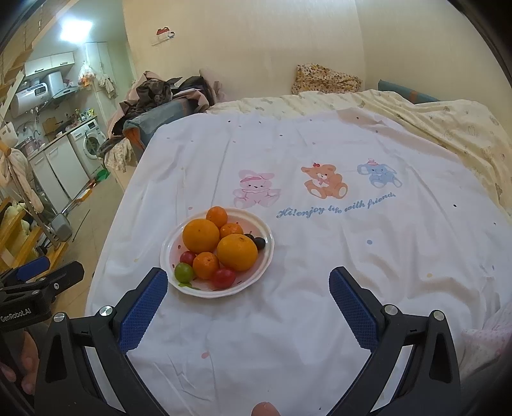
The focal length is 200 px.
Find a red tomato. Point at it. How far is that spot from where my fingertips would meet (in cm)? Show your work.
Where the fingertips would meet: at (249, 267), depth ≈ 12.9 cm
Red tomato: at (224, 276), depth ≈ 27.3 cm
Ahead = object depth - fingertip depth = 27.3 - 12.9 = 14.4 cm
Right of the fingertips ≈ -3.5 cm
Down from the fingertips ≈ 5.5 cm
Straight-line distance = sqrt(ahead^2 + right^2 + down^2) = sqrt(14.4^2 + (-3.5)^2 + 5.5^2) = 15.8 cm
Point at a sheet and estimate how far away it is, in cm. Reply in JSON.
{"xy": [374, 200], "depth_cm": 35.7}
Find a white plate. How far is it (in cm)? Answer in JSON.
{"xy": [173, 247], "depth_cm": 34.3}
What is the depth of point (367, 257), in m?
0.27
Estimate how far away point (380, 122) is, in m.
0.62
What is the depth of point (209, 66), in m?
1.27
